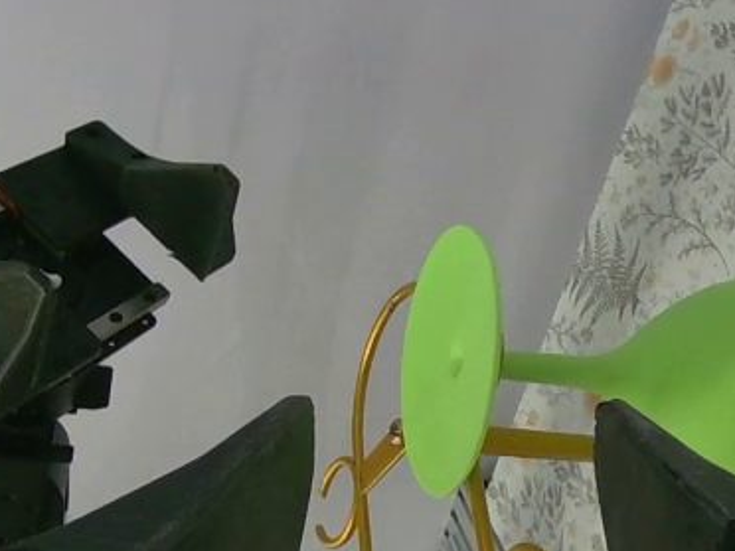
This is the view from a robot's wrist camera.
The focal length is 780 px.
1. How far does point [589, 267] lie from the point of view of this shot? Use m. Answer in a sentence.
Point [589, 267] appears at a camera distance of 0.75 m.
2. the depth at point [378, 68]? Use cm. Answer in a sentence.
Looking through the camera, point [378, 68] is about 71 cm away.
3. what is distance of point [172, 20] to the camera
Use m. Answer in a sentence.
Relative to the camera, point [172, 20] sits at a depth of 0.66 m.
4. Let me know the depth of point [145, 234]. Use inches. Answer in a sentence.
In camera coordinates, point [145, 234] has a depth of 29 in.
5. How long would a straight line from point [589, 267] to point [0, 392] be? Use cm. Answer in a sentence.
The distance of point [589, 267] from point [0, 392] is about 56 cm.
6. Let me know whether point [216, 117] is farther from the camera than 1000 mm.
no
